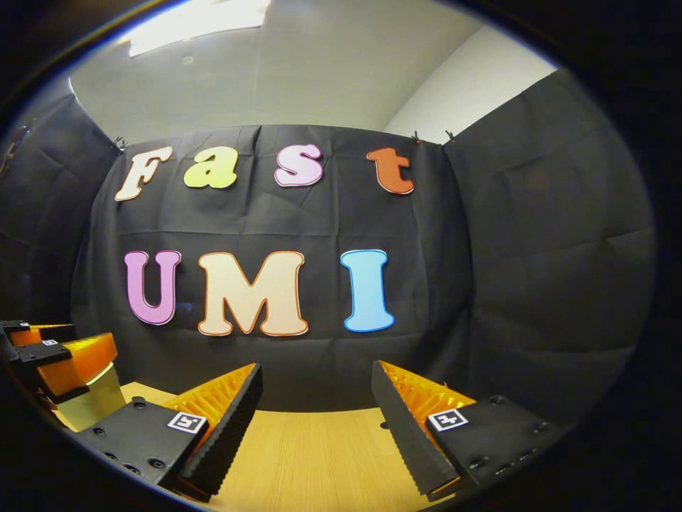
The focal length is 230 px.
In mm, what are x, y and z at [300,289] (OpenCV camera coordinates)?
(-126, 118, 696)

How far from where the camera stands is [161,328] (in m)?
0.558

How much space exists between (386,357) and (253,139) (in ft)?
3.682

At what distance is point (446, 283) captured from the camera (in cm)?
78.4

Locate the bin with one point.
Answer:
[94, 400]

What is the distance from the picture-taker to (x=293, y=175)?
2.702 feet

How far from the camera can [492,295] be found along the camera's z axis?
2.300ft

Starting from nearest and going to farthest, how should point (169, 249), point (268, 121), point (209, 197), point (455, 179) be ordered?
point (169, 249) → point (209, 197) → point (455, 179) → point (268, 121)

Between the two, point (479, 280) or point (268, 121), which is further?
point (268, 121)

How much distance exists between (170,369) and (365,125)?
310.3 centimetres

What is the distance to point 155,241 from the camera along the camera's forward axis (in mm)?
623

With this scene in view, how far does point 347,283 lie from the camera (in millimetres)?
725

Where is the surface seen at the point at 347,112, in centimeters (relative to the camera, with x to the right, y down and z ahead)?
(12.0, -188.3, 213.8)

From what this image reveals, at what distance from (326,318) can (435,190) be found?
75.7cm

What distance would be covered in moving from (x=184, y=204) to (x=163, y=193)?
0.491 feet

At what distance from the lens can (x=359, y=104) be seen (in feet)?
6.522

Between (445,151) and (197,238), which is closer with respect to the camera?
(197,238)

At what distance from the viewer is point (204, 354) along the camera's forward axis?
575 millimetres
